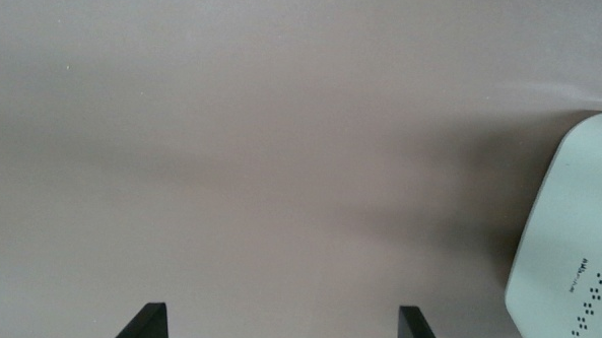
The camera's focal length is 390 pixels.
viewer distance to the cream toaster near 584,281:
30 cm
required lateral move for the cream toaster near 584,281:
right
